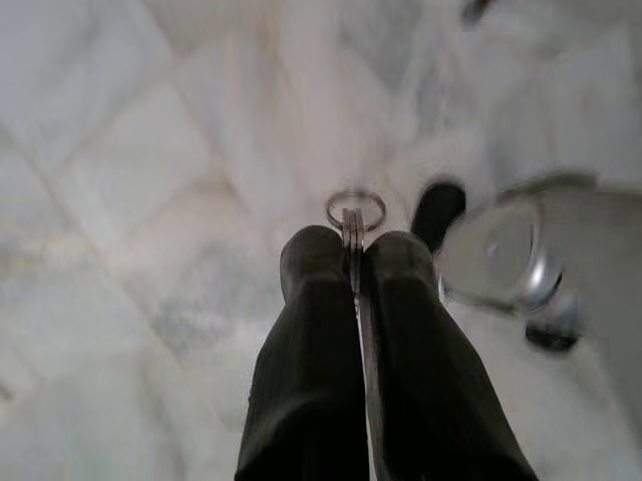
Query: Say the depth of pixel (x=140, y=28).
Result: 62.0 cm
Query: Find the distance between the pale marble floor near (x=129, y=169) and the camera.
Result: 66.3 cm
